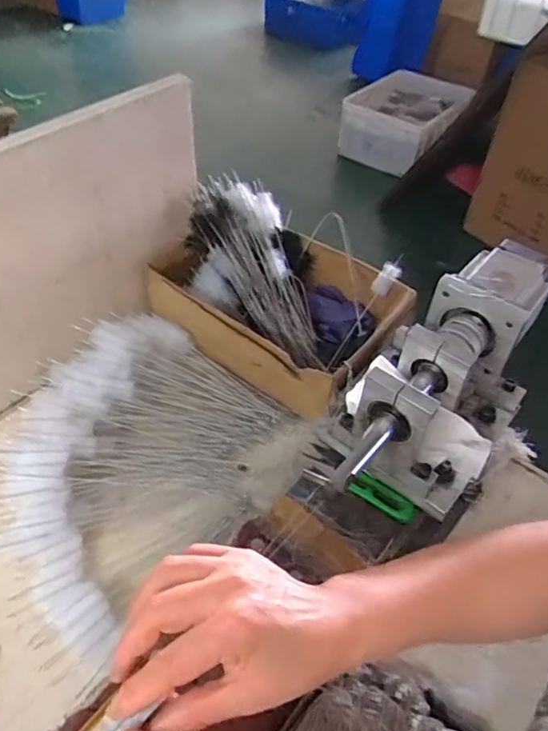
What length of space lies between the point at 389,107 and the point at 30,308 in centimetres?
252.4

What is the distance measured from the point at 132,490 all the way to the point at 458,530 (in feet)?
1.06

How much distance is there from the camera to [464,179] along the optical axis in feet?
7.43

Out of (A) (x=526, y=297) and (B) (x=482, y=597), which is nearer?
(B) (x=482, y=597)

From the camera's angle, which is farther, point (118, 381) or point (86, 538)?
point (118, 381)

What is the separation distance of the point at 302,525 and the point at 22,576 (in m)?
0.25

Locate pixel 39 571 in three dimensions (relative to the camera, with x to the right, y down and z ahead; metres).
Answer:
(-0.207, 0.182, 0.502)

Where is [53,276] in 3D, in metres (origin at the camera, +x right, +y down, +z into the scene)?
(-0.228, -0.092, 0.581)

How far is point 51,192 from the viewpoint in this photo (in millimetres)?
541

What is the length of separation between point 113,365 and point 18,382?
0.11m

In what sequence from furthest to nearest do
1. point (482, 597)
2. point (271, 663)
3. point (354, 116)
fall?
point (354, 116)
point (482, 597)
point (271, 663)

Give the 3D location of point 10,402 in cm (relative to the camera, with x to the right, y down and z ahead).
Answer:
(-29.1, 4.1, 62.4)

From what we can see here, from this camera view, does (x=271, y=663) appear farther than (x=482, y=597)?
No

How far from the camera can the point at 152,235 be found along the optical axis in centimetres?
68.9

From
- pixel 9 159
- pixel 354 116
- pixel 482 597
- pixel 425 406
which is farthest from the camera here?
pixel 354 116

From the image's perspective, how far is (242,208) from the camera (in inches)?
27.87

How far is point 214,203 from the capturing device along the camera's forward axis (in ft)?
2.26

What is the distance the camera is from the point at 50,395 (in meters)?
0.59

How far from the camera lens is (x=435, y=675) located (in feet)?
1.52

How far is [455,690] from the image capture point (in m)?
0.46

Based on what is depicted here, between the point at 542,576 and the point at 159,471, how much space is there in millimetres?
353

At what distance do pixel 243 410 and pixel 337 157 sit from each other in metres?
2.31

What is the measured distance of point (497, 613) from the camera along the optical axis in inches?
14.76
